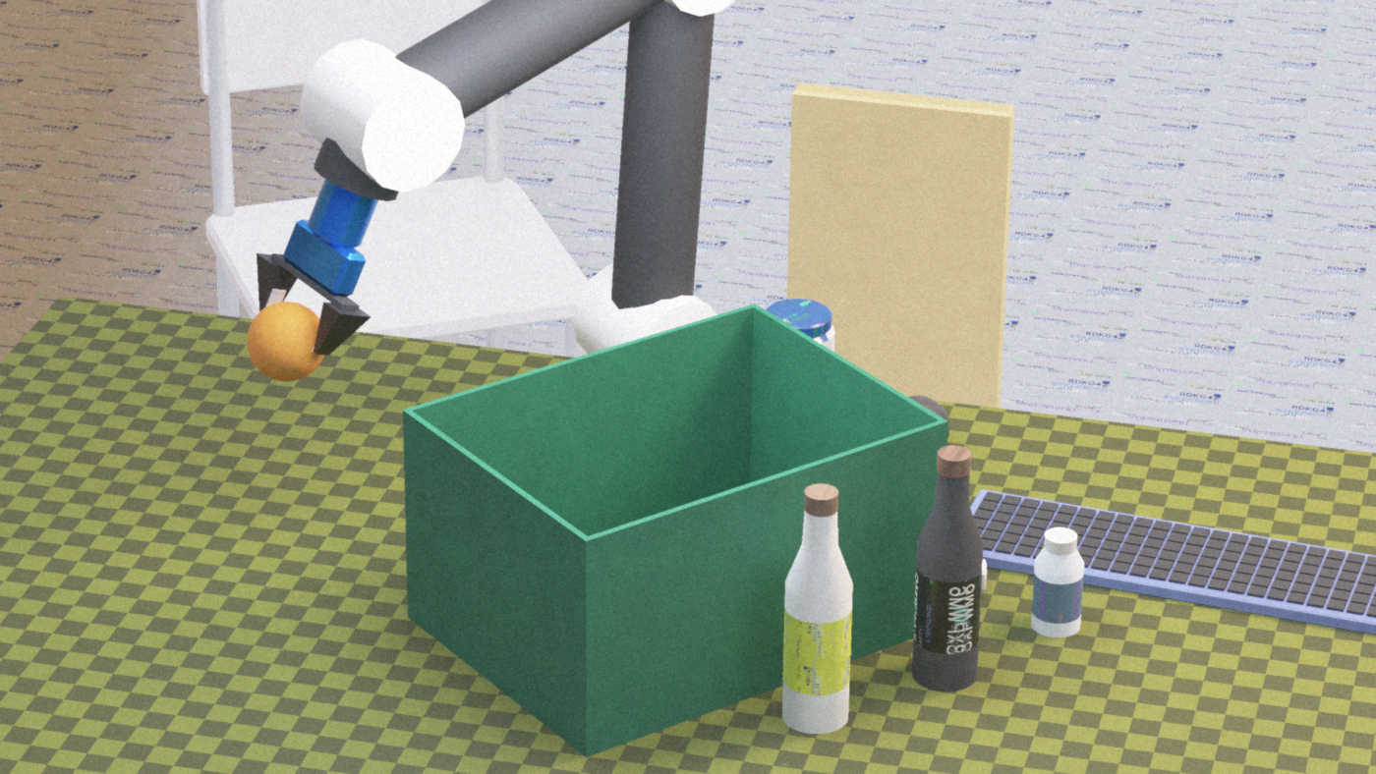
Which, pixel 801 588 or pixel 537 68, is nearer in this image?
pixel 801 588

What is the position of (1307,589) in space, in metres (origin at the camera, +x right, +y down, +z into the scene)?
(0.588, 0.193, 3.902)

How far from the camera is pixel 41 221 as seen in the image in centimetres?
663.6

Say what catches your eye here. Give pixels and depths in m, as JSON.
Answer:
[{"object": "bottle", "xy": [1058, 585], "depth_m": 3.825}]

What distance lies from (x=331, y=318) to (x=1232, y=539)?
0.897 meters

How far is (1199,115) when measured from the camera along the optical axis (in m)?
7.072

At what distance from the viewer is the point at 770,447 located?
13.166 feet

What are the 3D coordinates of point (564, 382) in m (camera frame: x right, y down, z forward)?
(-0.116, -0.004, 3.867)

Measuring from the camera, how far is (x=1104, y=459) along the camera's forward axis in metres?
4.170

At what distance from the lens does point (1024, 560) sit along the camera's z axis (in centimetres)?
395.3

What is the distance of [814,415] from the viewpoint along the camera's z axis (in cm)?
393.4

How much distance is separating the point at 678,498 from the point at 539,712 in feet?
1.241

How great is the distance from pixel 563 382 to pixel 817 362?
24.4cm

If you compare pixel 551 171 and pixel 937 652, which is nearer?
pixel 937 652

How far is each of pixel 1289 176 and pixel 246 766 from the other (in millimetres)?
3566

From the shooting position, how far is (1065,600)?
12.576 feet

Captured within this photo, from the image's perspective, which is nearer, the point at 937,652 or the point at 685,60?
the point at 937,652

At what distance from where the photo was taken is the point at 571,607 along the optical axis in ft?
11.832
